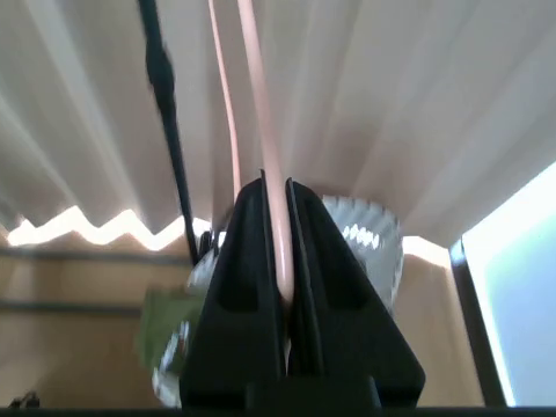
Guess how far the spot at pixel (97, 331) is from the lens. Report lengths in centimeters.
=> Approx. 100.3 cm.
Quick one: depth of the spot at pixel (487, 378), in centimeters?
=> Approx. 106.9 cm.
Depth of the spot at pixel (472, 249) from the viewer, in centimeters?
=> Approx. 114.6 cm.
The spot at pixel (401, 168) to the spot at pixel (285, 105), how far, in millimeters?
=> Approx. 365 mm.
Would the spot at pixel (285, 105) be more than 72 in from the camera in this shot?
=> No.
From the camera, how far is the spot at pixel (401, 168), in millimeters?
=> Approx. 973 mm.
